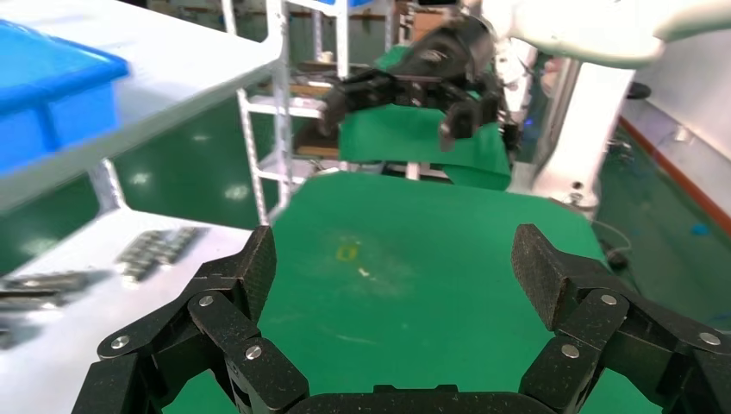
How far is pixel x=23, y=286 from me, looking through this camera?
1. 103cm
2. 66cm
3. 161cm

2

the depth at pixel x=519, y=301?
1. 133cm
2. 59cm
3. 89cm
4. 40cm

2

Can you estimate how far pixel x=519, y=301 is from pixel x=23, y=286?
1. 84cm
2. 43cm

1

